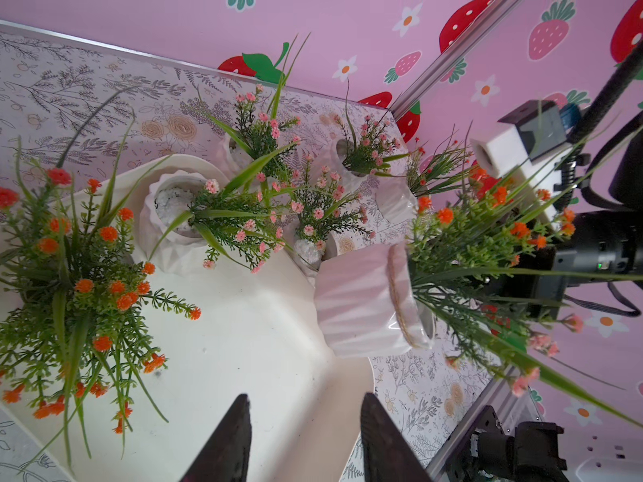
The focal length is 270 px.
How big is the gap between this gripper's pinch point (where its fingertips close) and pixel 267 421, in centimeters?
27.5

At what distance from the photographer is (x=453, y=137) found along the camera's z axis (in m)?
0.746

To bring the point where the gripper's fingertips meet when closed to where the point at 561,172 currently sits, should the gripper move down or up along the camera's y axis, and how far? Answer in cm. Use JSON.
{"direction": "up", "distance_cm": 9.3}

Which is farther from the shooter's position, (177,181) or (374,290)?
(177,181)

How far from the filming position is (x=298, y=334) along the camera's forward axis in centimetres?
37.8

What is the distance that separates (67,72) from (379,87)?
2.116 ft

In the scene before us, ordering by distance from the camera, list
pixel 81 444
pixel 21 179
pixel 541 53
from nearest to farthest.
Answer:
1. pixel 81 444
2. pixel 21 179
3. pixel 541 53

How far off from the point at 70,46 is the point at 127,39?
0.073m

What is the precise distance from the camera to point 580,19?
0.561 m

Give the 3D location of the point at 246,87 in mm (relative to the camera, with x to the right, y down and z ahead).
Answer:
(-139, -265, 501)

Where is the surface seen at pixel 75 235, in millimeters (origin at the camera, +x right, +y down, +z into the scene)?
(-162, -4, 170)

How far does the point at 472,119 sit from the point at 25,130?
84.4 centimetres

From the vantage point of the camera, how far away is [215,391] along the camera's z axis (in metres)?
0.296

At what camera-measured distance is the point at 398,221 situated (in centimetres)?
60.5

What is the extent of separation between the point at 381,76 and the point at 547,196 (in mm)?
646

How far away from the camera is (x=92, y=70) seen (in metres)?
0.353

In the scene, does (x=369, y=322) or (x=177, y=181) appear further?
(x=177, y=181)

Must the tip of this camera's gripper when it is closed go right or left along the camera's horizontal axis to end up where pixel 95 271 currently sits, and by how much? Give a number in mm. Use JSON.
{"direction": "left", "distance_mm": 147}

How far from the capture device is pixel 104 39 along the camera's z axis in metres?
0.381

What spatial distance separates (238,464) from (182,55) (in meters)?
0.553

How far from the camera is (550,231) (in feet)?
0.597

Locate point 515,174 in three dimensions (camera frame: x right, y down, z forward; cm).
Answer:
(12.3, -3.9, 17.9)

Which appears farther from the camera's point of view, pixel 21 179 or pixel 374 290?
pixel 21 179

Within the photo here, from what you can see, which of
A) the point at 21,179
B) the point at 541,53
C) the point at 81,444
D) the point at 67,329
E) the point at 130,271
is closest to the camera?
the point at 67,329

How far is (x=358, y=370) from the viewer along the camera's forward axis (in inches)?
13.81

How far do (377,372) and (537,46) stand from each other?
0.714m

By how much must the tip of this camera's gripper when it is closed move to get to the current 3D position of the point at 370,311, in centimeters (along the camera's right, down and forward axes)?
(4.0, -0.4, 10.8)
